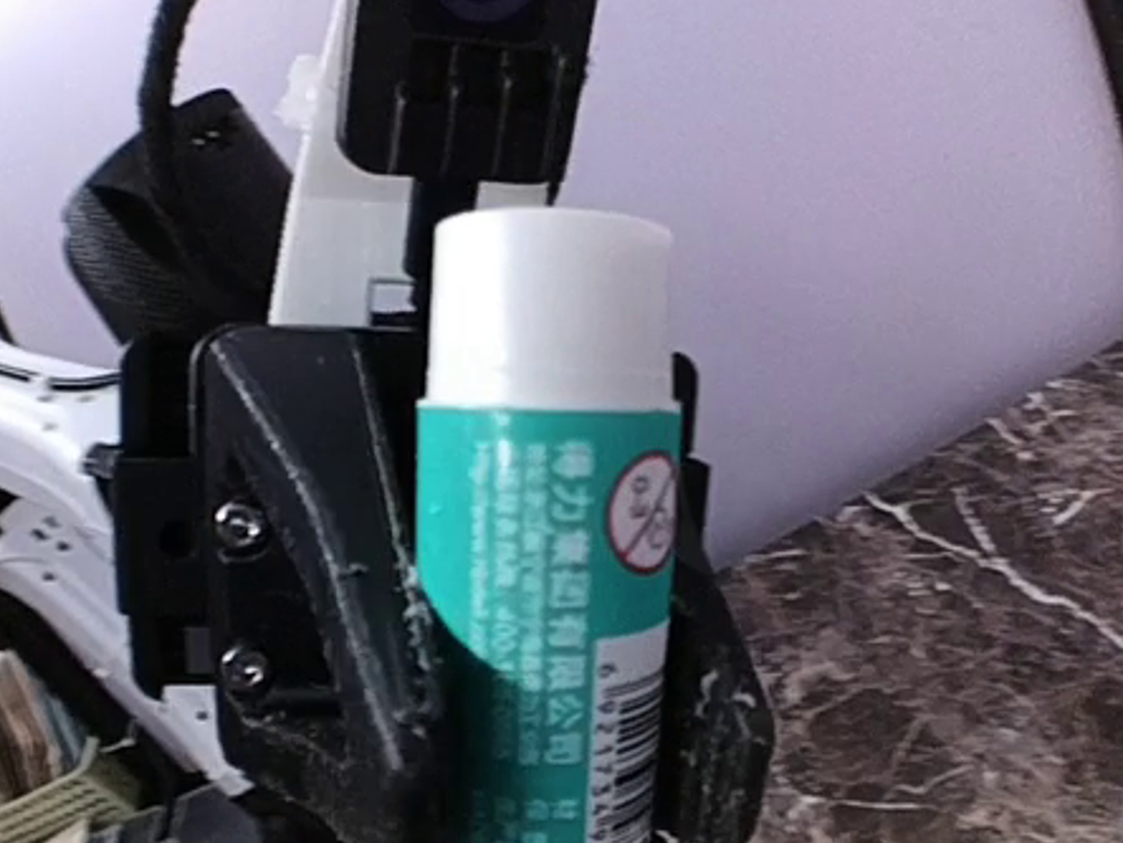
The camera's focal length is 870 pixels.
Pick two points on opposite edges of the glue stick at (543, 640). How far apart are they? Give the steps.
Physical size ≈ 1.9 cm
Edge pixels: (443, 640), (666, 640)
Size in pixels = 666 - 443 = 223 px
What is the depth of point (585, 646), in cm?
6.9
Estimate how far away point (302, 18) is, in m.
0.480
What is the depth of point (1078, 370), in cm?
58.7
